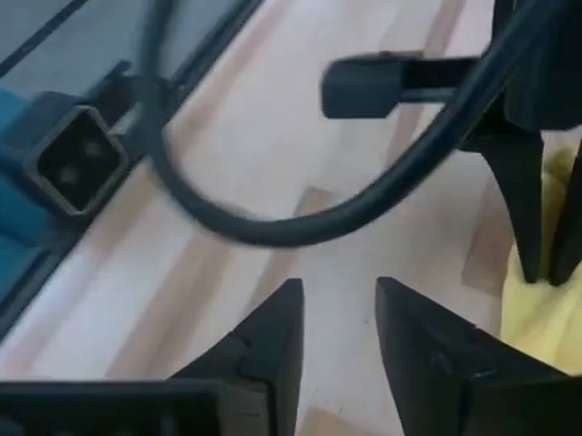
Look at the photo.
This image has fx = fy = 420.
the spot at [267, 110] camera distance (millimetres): 254
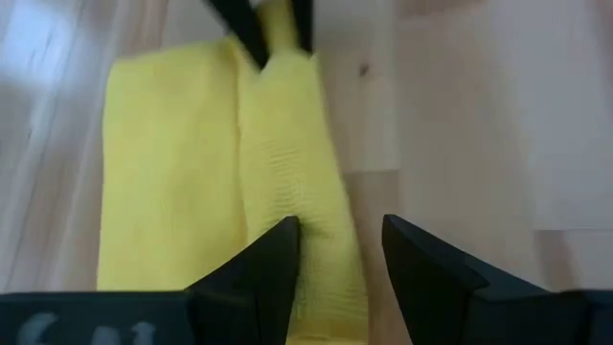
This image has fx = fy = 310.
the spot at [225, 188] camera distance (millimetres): 140
